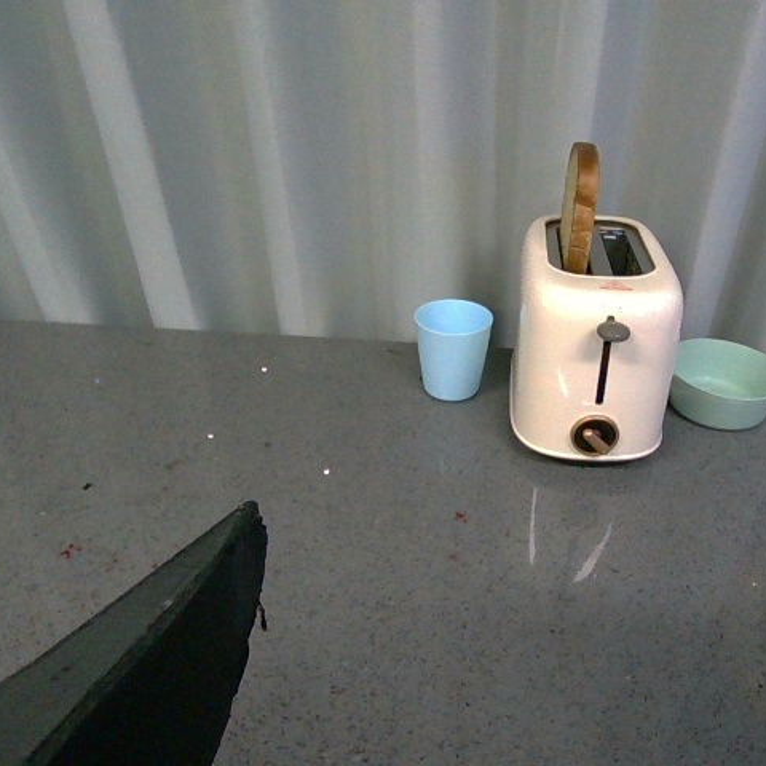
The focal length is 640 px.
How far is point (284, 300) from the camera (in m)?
0.735
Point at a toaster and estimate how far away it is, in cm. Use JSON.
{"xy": [599, 331], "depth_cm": 46.1}
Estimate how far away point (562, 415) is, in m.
0.524
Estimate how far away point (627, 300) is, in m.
0.479
